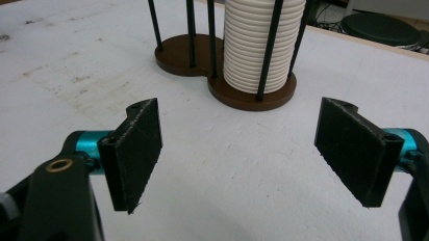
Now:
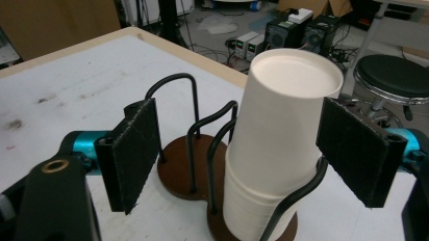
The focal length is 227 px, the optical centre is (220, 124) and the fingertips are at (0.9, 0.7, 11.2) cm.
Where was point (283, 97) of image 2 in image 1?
out of view
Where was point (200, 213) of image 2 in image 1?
[201, 83]
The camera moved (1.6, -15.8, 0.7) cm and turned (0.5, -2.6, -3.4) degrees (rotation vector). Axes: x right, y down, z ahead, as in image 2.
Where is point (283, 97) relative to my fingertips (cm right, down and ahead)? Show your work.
Same point in image 1: out of view, so can't triangulate
Depth by eye ≈ 11.9 cm
Right of the camera = (x - centre x) × depth / focal length = (283 - 220) × 11.9 / 227 = 3.3 cm
Down from the camera = (y - centre y) × depth / focal length = (97 - 124) × 11.9 / 227 = -1.4 cm
From the fingertips = (right, down, depth) - fingertips = (3.3, -1.4, 11.9) - (0.9, 0.7, 11.2) = (2.4, -2.1, 0.7) cm
Between the fingers? maybe
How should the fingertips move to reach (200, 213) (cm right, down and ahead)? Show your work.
Same point in image 1: (201, 83)
Lens distortion: small
Corrected for the turn = (201, 83) rotated by (-0.5, 2.6, 3.4) degrees = (214, 84)
Disparity in y = 84 - 213 = -129 px
Pixels from centre = 84 - 124 = -40 px
Depth = (focal length × move down - pixels from centre × move ahead) / disparity = (227 × (-15.8) - (-40) × 0.7) / (-129) = (-3586.6 - (-28)) / (-129) = -3558.6 / (-129) = 27.6 cm
Right of the camera = (x - centre x) × depth / focal length = (200 - 220) × 27.6 / 227 = -2.4 cm
Down from the camera = (y - centre y) × depth / focal length = (213 - 124) × 27.6 / 227 = 10.8 cm
From the fingertips = (right, down, depth) - fingertips = (-2.4, 10.8, 27.6) - (0.9, 0.7, 11.2) = (-3.3, 10.1, 16.4) cm
Between the fingers? no
